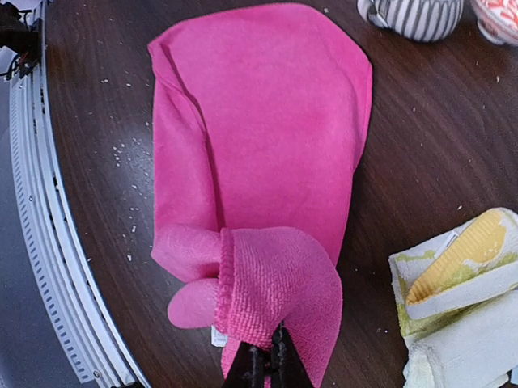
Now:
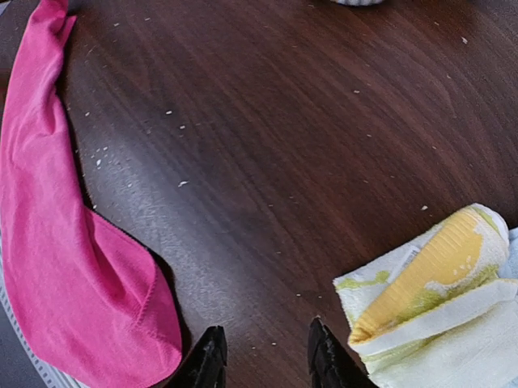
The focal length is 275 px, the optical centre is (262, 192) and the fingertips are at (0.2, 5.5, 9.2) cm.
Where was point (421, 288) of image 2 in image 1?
[459, 264]
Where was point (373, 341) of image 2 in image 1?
[424, 303]
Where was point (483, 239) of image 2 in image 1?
[506, 230]
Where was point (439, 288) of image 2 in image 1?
[473, 266]
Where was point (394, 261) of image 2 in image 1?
[438, 243]
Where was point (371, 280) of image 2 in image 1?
[421, 256]
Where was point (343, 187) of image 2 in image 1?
[400, 183]
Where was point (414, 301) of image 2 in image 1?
[454, 274]
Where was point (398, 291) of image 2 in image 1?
[443, 264]
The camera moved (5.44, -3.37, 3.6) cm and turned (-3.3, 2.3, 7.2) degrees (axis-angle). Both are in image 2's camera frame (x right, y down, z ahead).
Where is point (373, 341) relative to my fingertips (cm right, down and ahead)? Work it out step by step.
Match in image 1: (424, 303)
Lens distortion: significant, but it mostly cancels in the depth
With the camera's turn undone = (424, 303) rotated by (3.3, -2.3, -7.2) degrees = (418, 263)
Shift in y = 263 - 341 = -78 px
Pixels from centre = 263 - 192 = 71 px
Depth = (focal length * move down - pixels from centre * move ahead) / shift = (275 * (-3.37) - 71 * 3.6) / (-78) = (-926.75 - 255.6) / (-78) = -1182.35 / (-78) = 15.2 cm
Right of the camera ≈ 7.2 cm
Down from the camera ≈ 9.8 cm
From the fingertips = (right, down, depth) - fingertips = (7.2, 9.8, 15.2) - (0.2, 5.5, 9.2) = (7.0, 4.3, 6.0) cm
Between the fingers? no
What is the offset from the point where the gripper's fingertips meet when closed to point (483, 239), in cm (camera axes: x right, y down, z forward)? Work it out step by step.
Match in image 1: (506, 230)
Lens distortion: too large to triangulate
Estimated depth ≈ 13.7 cm
Right of the camera ≈ 14.4 cm
Down from the camera ≈ 3.1 cm
From the fingertips = (right, down, depth) - fingertips = (14.4, 3.1, 13.7) - (0.2, 5.5, 9.2) = (14.2, -2.4, 4.5) cm
Between the fingers? no
